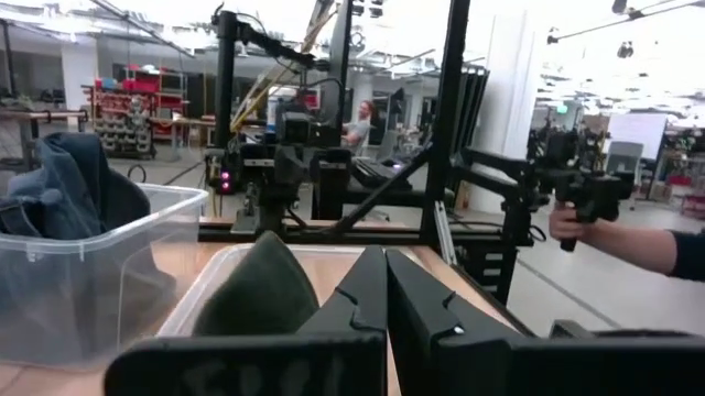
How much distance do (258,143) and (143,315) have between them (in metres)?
0.30

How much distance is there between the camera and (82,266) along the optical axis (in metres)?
0.35

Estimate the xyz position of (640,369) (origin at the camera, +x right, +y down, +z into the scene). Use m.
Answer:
(0.029, 0.017, 0.037)

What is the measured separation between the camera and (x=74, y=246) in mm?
332

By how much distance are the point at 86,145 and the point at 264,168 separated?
0.25 metres

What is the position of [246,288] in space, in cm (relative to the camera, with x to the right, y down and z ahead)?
(-5.6, 4.5, 18.2)

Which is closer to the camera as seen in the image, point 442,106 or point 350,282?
point 350,282

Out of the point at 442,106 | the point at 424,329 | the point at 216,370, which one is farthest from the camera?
the point at 442,106

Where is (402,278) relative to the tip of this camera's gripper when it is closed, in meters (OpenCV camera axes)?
(0.001, -0.001, -0.026)

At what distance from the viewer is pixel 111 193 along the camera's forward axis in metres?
0.46

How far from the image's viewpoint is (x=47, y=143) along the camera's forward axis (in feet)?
1.30

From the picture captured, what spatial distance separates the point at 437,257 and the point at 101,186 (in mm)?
672

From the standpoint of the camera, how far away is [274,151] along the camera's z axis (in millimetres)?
599

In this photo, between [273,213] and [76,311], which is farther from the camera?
[273,213]

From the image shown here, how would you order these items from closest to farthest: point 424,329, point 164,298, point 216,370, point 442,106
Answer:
point 216,370 → point 424,329 → point 164,298 → point 442,106

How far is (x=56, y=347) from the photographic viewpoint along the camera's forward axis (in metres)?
0.37

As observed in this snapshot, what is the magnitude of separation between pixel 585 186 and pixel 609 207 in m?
0.06

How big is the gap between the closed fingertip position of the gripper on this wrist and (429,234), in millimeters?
850

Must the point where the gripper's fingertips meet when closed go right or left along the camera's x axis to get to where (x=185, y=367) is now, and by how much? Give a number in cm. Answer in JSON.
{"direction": "left", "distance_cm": 2.7}

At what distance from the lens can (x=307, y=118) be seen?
624mm

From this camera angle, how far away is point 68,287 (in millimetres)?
352

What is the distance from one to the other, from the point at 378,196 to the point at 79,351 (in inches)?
25.82

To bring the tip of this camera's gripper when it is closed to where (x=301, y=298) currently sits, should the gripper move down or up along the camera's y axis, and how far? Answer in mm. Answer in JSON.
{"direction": "down", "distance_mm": 35}

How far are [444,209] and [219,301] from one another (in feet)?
2.54

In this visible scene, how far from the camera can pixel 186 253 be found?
0.57 meters

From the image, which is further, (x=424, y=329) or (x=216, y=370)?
(x=424, y=329)

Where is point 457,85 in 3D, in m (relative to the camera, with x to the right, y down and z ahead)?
(0.239, -0.272, 0.833)
